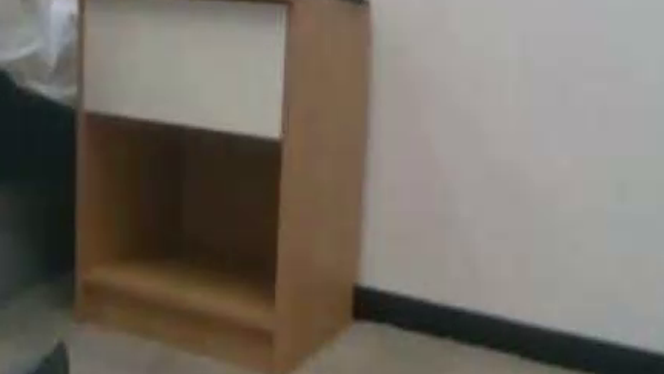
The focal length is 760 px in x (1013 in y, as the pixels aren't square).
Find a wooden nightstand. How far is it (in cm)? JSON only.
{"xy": [222, 122], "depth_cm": 113.6}
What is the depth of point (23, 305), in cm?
133.1
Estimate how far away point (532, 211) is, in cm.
129.3
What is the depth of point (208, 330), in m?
1.214
